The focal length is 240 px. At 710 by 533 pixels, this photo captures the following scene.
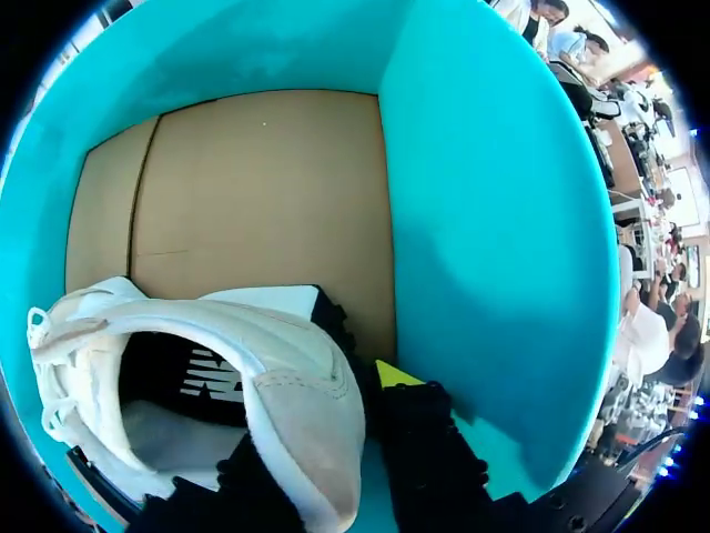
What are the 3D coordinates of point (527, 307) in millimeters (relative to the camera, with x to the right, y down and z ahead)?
(49, 10, 52)

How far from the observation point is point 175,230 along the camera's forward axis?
133mm

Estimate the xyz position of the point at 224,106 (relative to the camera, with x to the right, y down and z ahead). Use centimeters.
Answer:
(-11.0, -14.2, 14.1)

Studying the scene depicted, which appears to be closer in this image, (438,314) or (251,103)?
(438,314)

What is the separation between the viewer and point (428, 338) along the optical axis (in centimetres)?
11.3

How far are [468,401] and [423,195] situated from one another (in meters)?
0.098

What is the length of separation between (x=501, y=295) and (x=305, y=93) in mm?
201

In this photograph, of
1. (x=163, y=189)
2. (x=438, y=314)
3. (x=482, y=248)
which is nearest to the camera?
(x=482, y=248)

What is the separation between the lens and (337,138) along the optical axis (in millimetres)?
156

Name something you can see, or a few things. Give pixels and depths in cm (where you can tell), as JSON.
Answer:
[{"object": "box", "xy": [488, 222], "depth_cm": 6.7}, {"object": "shoe", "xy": [279, 368]}]

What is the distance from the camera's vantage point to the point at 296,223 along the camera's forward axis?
0.484 ft

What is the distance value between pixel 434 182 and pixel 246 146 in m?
0.136

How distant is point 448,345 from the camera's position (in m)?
0.094

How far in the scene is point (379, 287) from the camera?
0.154m

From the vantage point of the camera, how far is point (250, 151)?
14.4 centimetres

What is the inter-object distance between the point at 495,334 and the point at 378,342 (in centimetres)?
9.5

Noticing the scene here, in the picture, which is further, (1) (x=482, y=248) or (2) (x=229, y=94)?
(2) (x=229, y=94)

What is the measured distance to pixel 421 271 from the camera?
4.74 inches
